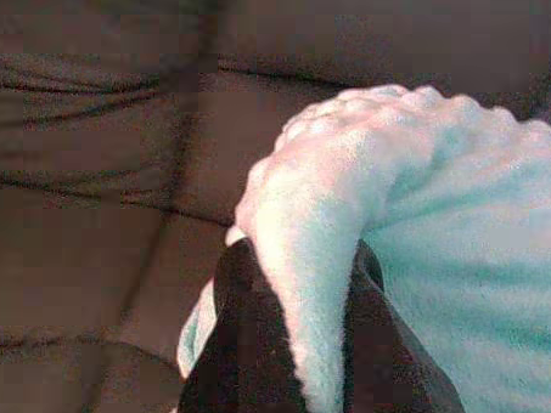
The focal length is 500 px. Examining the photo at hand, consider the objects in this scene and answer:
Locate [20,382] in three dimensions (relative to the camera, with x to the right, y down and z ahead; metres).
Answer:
(-0.266, 0.183, 0.493)

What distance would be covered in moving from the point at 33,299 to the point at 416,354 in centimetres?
60.3

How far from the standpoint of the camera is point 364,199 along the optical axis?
88 mm

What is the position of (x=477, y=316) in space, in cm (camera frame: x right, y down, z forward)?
(4.5, 2.5, 11.0)

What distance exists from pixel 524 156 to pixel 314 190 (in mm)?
83

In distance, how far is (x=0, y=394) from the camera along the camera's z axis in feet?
1.56

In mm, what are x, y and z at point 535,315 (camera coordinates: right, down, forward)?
(57, 24, 109)

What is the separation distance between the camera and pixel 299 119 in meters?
0.12

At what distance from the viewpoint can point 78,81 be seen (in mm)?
706

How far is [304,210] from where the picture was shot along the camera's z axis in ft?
0.24

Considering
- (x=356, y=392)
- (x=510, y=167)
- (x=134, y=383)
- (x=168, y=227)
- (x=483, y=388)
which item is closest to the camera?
(x=356, y=392)

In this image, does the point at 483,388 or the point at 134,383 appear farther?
the point at 134,383

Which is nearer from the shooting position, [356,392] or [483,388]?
[356,392]

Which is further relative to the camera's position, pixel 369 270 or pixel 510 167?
pixel 510 167

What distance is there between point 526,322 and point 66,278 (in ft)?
1.97

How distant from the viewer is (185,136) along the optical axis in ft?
2.65

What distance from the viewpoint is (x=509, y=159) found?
0.13 meters

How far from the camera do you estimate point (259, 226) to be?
7.6cm

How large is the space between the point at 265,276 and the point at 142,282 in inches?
24.57

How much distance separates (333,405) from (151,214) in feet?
2.45

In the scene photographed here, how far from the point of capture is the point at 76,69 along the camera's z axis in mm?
698

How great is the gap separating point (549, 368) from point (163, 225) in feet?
2.34

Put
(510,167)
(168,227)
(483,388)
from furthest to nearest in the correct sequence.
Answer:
(168,227)
(510,167)
(483,388)
